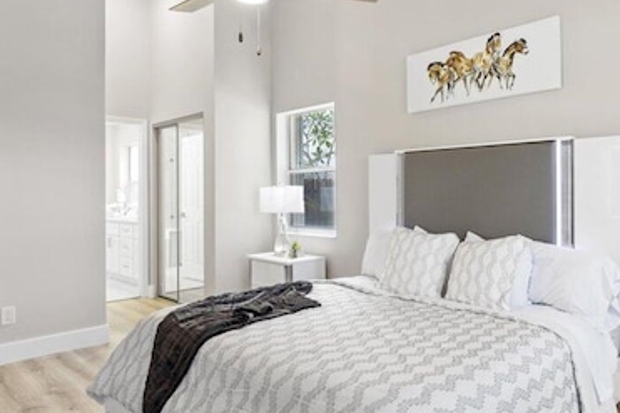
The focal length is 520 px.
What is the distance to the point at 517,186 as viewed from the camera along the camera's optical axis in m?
3.32

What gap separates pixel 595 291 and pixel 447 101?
1.79 meters

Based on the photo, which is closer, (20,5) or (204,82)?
(20,5)

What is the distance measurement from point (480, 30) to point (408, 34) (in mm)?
671

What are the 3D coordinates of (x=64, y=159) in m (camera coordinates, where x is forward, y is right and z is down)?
(4.42, -1.97, -0.38)

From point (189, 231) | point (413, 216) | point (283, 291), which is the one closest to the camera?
point (283, 291)

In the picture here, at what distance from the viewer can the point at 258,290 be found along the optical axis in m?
3.15

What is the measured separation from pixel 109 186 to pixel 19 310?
4227 millimetres

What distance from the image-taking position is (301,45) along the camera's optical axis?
5.10 meters

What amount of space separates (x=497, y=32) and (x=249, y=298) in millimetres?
2454

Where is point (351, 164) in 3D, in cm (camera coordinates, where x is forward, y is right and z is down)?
(464, 39, -38)

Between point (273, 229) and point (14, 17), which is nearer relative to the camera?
point (14, 17)

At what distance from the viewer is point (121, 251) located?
6.97 m

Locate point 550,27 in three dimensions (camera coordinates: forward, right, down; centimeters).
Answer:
(320, 156, -116)

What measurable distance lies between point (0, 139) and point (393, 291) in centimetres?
313

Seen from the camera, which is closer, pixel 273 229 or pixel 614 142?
pixel 614 142

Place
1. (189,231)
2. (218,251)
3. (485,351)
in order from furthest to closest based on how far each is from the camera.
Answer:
(189,231) → (218,251) → (485,351)

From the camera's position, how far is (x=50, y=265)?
4367mm

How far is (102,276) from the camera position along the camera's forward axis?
4.61 metres

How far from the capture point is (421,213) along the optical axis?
389 cm

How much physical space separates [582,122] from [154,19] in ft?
15.9

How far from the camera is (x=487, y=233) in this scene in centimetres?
347

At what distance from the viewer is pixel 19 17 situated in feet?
13.7
